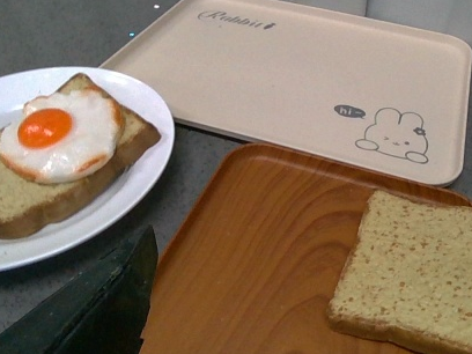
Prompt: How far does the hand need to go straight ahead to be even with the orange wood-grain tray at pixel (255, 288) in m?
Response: around 0.147 m

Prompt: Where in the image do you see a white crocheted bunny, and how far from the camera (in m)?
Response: I can't tell, because I don't see any white crocheted bunny.

